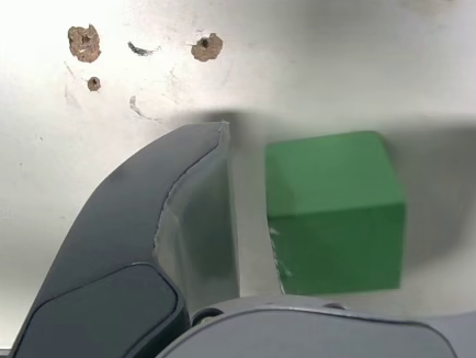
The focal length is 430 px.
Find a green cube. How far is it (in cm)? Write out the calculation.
Pixel: (335, 213)
Opposite edges: (268, 218), (405, 208)
Span in pixels = √((405 − 268)² + (218 − 208)²) = 137 px
True span ≈ 3.8 cm
Distance = focal length × true span ÷ span in pixels = 430 × 3.8 ÷ 137 = 11.9 cm
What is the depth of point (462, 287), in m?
0.201
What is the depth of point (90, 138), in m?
0.160
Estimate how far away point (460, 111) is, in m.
0.146
